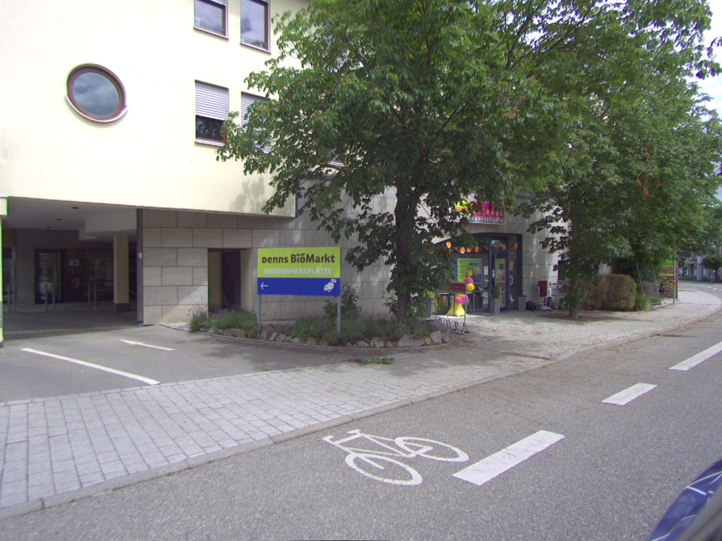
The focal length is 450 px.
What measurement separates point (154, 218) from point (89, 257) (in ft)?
42.1

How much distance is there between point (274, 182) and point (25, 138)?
5077 mm

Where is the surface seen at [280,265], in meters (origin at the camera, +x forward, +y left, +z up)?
(9.83, 1.77, 0.11)

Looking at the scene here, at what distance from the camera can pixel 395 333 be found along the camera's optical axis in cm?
953

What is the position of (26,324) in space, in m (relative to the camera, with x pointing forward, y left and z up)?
(12.46, 9.60, -1.50)

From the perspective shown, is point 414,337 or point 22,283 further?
point 22,283

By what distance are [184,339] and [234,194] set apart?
4.00 m

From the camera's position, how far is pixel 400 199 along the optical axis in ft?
30.9

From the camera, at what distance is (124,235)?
1536 centimetres

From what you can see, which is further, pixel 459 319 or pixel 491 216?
pixel 491 216

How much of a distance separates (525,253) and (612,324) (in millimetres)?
4836

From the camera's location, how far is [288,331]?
9802 mm

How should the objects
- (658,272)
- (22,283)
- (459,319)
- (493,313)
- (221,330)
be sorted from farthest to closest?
(658,272), (22,283), (493,313), (459,319), (221,330)

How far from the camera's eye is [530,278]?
1797cm

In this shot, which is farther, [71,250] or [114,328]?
[71,250]

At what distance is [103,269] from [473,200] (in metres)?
19.5

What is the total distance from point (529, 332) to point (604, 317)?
531cm

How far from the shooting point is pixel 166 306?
11.9 m

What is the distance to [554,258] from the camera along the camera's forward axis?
1921 centimetres

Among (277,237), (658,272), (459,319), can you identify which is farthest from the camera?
(658,272)

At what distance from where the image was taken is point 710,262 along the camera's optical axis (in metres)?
72.3

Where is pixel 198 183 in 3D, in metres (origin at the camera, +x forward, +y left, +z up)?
(11.11, 4.09, 2.12)

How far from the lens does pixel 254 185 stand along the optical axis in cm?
1208
